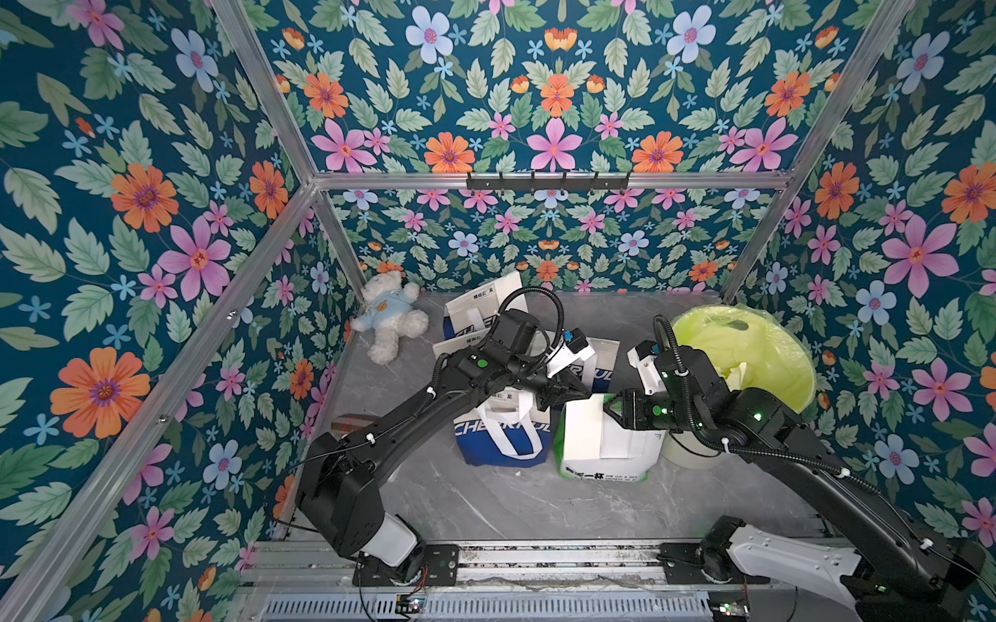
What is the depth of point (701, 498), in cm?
84.1
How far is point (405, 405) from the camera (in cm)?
50.5
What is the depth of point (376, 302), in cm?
109.1
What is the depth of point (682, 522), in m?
0.810
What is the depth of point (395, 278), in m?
1.153
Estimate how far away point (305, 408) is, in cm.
97.9
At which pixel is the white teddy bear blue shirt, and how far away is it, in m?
(390, 312), 1.078 m
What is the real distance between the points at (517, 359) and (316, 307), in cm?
67.6
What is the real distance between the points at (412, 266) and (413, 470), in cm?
61.3
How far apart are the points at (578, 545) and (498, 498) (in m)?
0.193
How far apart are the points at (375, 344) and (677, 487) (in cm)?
82.3
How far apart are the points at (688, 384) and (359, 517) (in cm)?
43.0
